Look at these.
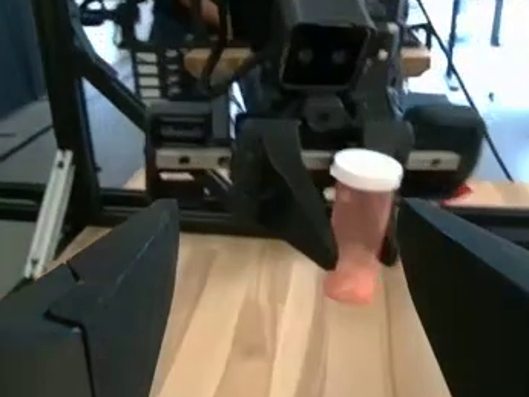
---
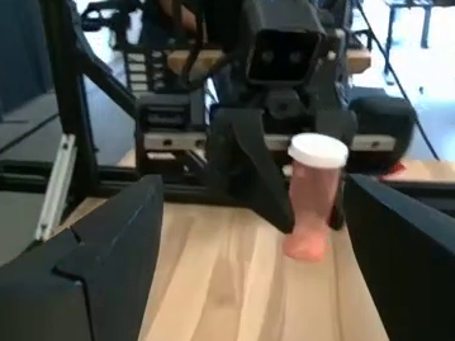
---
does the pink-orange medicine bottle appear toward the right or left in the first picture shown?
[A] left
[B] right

B

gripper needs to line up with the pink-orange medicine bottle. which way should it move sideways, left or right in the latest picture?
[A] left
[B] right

B

